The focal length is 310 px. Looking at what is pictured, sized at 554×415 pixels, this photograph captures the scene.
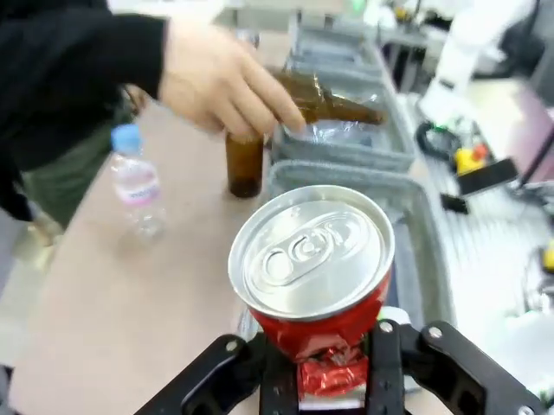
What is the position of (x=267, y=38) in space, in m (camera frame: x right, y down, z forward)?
(-0.032, -0.579, 0.935)

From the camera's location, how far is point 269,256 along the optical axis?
0.312 feet

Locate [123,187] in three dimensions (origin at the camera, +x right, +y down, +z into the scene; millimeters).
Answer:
(-186, -30, 346)

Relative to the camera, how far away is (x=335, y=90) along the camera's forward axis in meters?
0.65

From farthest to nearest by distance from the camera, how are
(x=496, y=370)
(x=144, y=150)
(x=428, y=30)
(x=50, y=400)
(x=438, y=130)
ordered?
(x=428, y=30)
(x=438, y=130)
(x=144, y=150)
(x=50, y=400)
(x=496, y=370)

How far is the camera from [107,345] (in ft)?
1.07

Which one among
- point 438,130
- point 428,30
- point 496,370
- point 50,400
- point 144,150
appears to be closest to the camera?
point 496,370

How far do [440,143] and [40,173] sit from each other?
104.3 centimetres

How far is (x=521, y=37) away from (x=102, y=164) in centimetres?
297.1

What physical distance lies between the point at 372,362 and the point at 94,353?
370 millimetres

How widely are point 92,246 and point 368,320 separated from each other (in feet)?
1.46

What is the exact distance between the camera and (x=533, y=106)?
836mm

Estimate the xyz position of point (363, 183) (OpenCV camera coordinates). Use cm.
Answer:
(12.1, -4.1, 43.4)

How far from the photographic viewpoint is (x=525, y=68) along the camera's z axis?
180.4cm

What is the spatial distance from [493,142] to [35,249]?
209.6 centimetres

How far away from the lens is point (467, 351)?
0.08 m

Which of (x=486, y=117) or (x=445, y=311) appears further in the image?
(x=486, y=117)

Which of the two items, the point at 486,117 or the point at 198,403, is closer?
the point at 198,403

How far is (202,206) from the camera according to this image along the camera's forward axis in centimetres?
47.4

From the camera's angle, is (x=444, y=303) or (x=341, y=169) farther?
(x=341, y=169)

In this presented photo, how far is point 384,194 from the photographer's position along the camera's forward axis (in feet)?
1.47

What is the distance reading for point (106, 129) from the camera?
63.0 cm

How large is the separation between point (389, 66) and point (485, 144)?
148.7cm
